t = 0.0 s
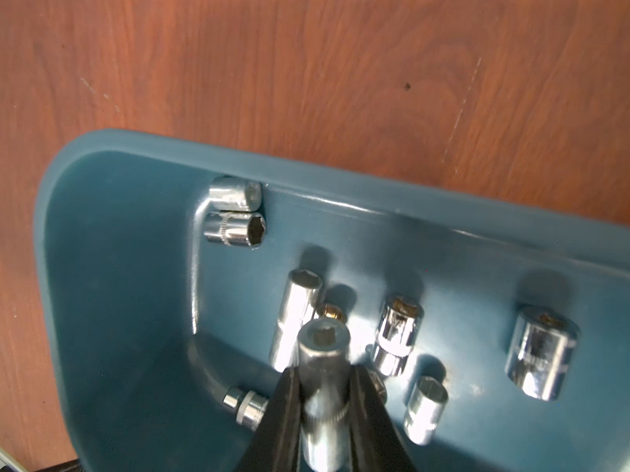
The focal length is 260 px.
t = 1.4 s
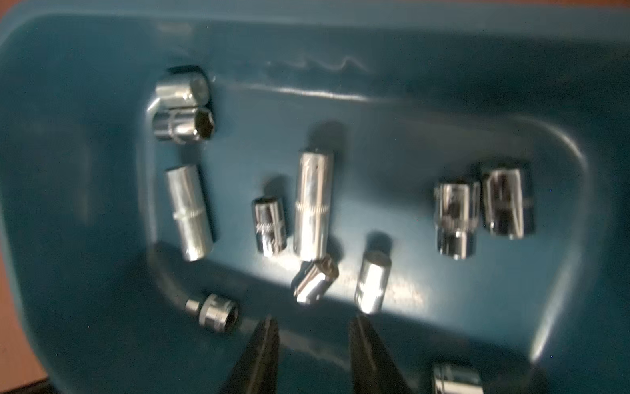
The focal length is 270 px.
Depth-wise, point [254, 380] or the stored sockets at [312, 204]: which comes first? point [254, 380]
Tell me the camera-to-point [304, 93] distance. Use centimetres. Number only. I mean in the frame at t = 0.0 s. 11.3
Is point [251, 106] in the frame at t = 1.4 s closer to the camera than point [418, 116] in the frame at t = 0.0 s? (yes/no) No.
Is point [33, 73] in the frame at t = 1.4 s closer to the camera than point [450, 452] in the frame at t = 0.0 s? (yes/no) Yes.
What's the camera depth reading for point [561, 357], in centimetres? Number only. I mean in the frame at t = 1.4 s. 11.9
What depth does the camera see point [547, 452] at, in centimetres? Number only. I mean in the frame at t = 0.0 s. 11.0
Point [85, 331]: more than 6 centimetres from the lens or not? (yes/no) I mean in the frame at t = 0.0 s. Yes.
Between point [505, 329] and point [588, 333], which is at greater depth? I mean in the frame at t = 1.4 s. point [505, 329]
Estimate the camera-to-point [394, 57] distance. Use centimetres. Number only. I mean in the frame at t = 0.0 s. 9.8
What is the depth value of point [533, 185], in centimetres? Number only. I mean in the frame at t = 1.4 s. 11.0
